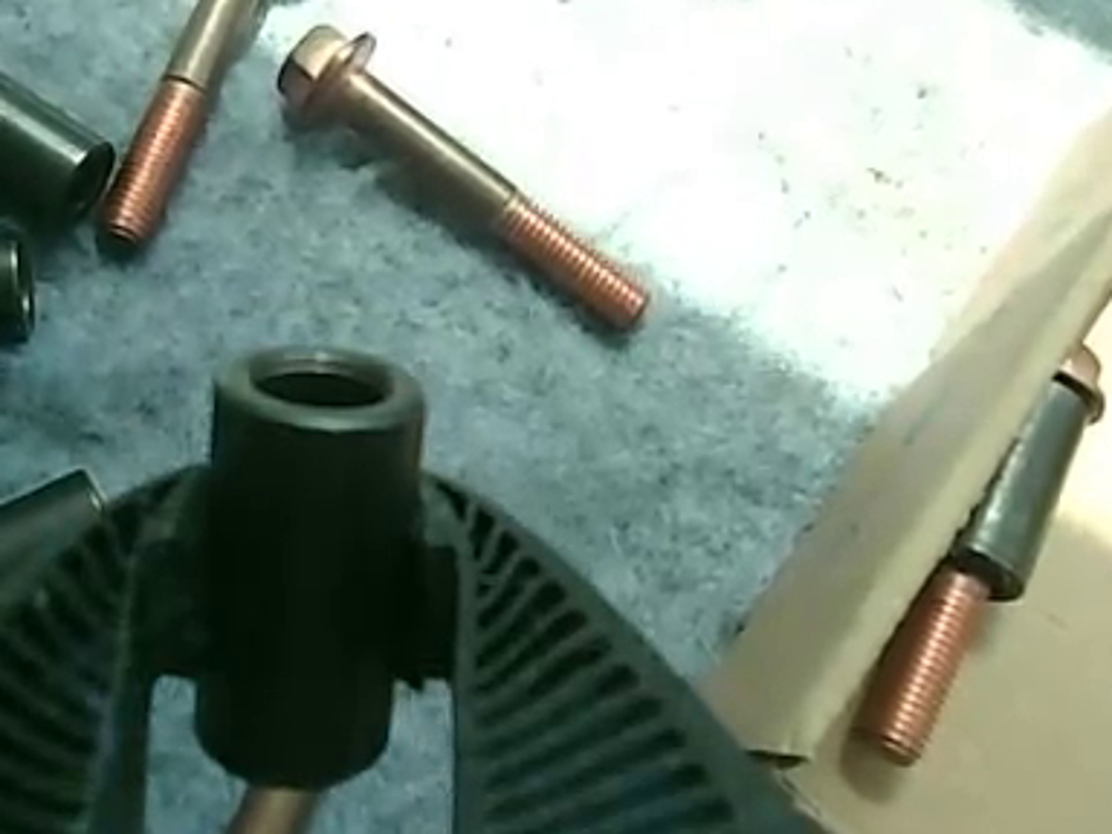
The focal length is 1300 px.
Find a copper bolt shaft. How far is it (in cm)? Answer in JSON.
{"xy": [325, 79], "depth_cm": 22.3}
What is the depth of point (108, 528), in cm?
11.5
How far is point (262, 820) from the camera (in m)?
0.181
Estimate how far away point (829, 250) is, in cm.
23.7
